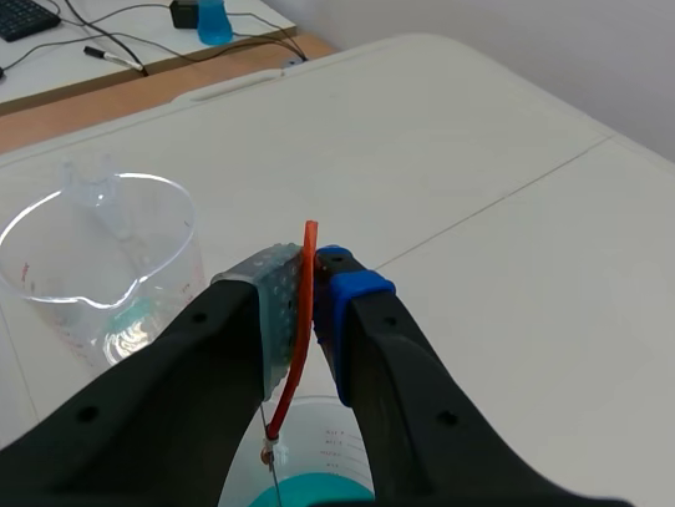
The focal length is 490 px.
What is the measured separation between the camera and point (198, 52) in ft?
3.134

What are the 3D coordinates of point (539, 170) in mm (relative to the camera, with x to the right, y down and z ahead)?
(184, -76, 436)

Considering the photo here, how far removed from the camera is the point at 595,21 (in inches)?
21.96

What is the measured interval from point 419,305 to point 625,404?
0.142m

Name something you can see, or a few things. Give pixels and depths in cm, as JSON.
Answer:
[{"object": "orange handle", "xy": [302, 333], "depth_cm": 12.3}]

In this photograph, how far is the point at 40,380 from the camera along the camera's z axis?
11.29 inches

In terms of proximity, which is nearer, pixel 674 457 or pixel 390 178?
pixel 674 457

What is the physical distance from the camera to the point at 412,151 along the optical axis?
1.457 feet

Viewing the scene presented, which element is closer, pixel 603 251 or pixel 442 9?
pixel 603 251

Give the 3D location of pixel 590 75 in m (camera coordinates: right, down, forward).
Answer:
(0.316, -0.223, 0.591)

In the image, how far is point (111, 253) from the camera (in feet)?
1.064

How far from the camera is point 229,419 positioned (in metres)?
0.092

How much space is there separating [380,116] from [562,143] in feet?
0.585

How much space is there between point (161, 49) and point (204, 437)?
1.020 meters

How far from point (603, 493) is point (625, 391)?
70 mm

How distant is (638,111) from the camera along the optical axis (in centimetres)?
56.5

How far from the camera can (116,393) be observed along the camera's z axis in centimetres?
6.8

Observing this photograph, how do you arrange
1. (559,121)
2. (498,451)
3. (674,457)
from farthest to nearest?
1. (559,121)
2. (674,457)
3. (498,451)
